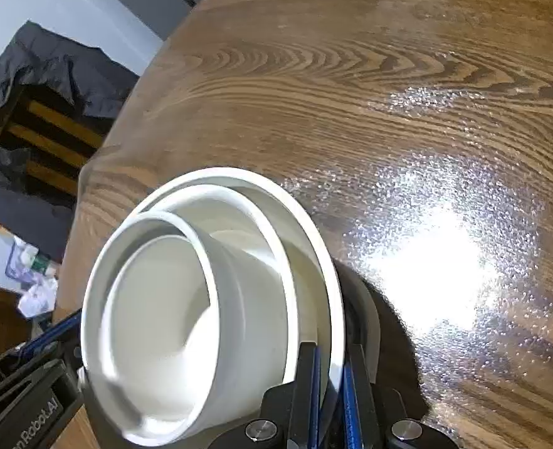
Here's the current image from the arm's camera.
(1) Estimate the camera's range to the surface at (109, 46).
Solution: 155.9 cm.
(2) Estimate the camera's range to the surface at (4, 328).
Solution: 147.0 cm.
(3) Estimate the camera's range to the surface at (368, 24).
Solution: 24.8 cm.
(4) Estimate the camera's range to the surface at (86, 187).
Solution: 37.5 cm.
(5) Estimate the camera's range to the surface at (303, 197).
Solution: 21.9 cm.
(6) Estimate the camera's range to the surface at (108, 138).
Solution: 38.9 cm.
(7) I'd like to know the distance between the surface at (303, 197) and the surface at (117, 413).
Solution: 14.8 cm.
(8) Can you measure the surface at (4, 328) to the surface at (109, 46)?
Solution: 139.4 cm.
